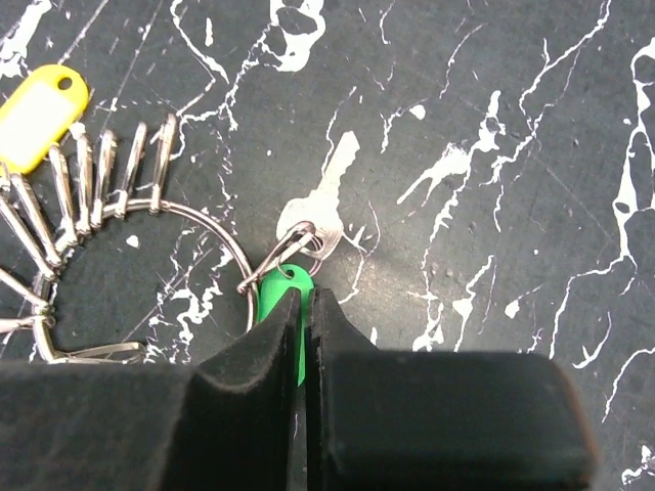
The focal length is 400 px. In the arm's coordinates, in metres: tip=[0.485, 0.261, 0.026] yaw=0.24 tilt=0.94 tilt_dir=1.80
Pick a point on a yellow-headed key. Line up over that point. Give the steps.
Yellow-headed key: at (36, 114)
Going straight down, the gripper lands at: (306, 293)
Gap right in the picture ≈ -0.103 m
Gap up in the picture ≈ 0.067 m
Picture right, in the arm's axes = (cos(yaw), sin(yaw)) = (cos(0.24), sin(0.24)) = (0.971, 0.238)
Picture up, in the arm's axes = (-sin(yaw), cos(yaw)) = (-0.238, 0.971)
Move = gap right · picture right + gap up · picture up = -0.103 · (0.971, 0.238) + 0.067 · (-0.238, 0.971) = (-0.116, 0.041) m
Goal = tip + move = (0.485, 0.261) + (-0.116, 0.041) = (0.369, 0.302) m
Length of the move = √((-0.116)² + 0.041²) = 0.123 m
Already lined up (within 0.02 m)? 0.123 ≥ 0.02, so no
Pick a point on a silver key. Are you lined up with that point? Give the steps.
Silver key: at (330, 195)
Going straight down, the gripper lands at: (306, 293)
Gap right in the picture ≈ 0.009 m
Gap up in the picture ≈ 0.039 m
Picture right, in the arm's axes = (cos(yaw), sin(yaw)) = (cos(0.24), sin(0.24)) = (0.971, 0.238)
Picture up, in the arm's axes = (-sin(yaw), cos(yaw)) = (-0.238, 0.971)
Move = gap right · picture right + gap up · picture up = 0.009 · (0.971, 0.238) + 0.039 · (-0.238, 0.971) = (-0.001, 0.040) m
Goal = tip + move = (0.485, 0.261) + (-0.001, 0.040) = (0.484, 0.301) m
Length of the move = √((-0.001)² + 0.040²) = 0.040 m
Lined up (within 0.02 m)? 0.040 ≥ 0.02, so no
